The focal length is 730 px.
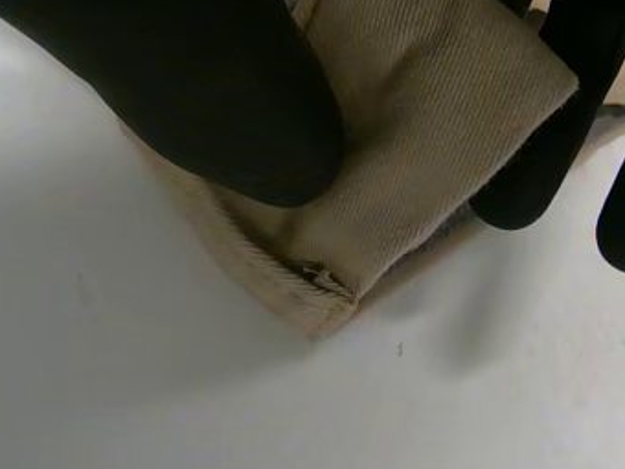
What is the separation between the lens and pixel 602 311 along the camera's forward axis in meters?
0.186

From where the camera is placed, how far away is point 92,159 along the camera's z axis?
5.83 inches

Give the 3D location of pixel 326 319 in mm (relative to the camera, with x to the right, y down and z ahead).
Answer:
(3, 17, 146)

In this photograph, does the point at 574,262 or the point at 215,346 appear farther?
the point at 574,262

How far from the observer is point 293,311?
14.6cm

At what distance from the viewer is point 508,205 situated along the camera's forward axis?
13.1cm

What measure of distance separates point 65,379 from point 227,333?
0.030 metres

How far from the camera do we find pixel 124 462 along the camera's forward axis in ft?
0.428

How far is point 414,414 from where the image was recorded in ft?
0.504

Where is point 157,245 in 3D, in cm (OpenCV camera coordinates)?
(-3.0, 0.2, 14.7)

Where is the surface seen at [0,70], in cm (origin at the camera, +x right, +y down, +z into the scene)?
(-5.9, -3.1, 14.7)

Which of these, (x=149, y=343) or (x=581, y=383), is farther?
(x=581, y=383)

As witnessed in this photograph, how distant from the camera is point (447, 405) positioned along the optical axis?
0.157 m

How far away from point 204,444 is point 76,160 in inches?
2.33

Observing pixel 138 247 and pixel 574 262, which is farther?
pixel 574 262

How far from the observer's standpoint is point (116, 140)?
15.1 cm

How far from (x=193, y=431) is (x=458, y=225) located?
79 millimetres

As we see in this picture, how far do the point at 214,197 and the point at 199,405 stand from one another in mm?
39

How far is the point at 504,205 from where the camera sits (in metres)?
0.132

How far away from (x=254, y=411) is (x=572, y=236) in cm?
10.1

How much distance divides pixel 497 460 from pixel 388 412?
0.095ft
